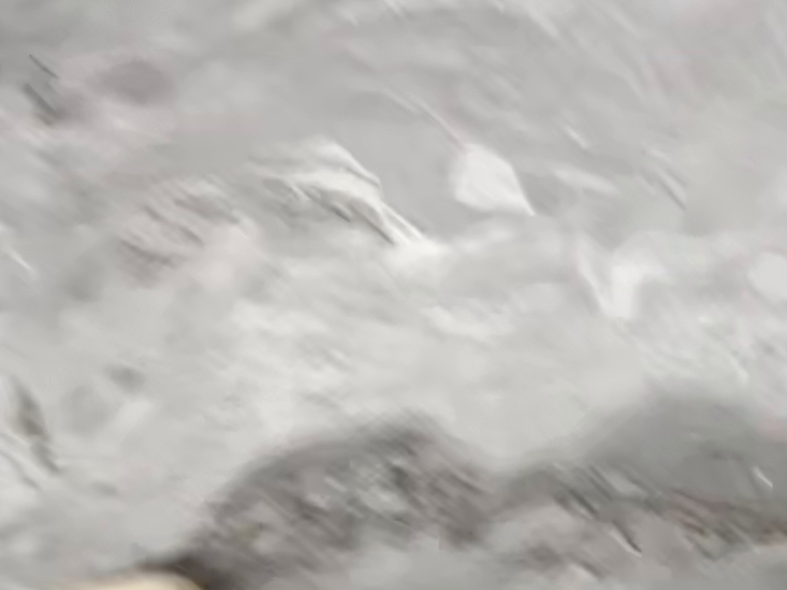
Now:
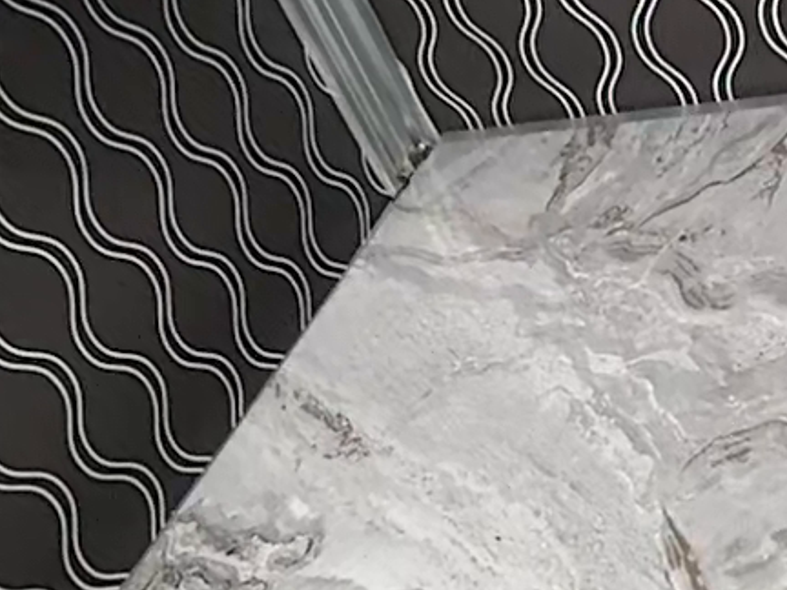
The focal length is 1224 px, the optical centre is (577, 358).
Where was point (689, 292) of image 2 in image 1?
[44, 106]
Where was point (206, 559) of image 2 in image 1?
out of view
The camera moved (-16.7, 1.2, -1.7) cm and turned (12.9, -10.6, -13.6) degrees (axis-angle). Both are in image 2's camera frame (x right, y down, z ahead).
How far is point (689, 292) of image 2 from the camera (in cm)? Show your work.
In image 1: (44, 106)
Lens distortion: small, but non-square pixels can throw off triangulation
Depth by eye ≈ 58.8 cm
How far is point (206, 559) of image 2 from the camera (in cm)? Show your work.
In image 1: out of view, so can't triangulate
Depth by eye ≈ 58.9 cm
